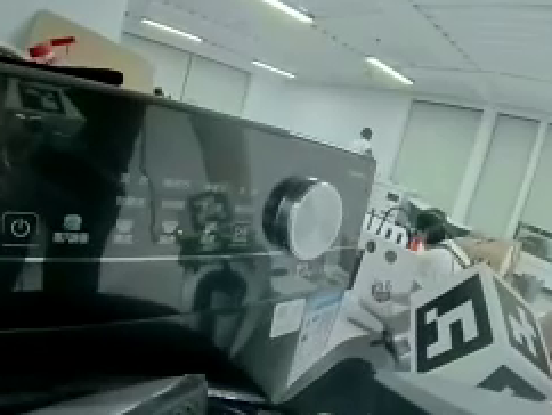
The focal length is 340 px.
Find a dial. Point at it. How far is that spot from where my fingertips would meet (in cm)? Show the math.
Where the fingertips would meet: at (313, 362), depth ≈ 11.0 cm
Dial: at (302, 220), depth ≈ 25.6 cm
Ahead = object depth - fingertip depth = 25.6 - 11.0 = 14.6 cm
Right of the fingertips ≈ 0.1 cm
Down from the fingertips ≈ -4.2 cm
Distance = √(ahead² + right² + down²) = √(14.6² + 0.1² + (-4.2)²) = 15.2 cm
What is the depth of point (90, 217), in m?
0.167
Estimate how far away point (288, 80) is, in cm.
563.6
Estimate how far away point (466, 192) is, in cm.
485.4
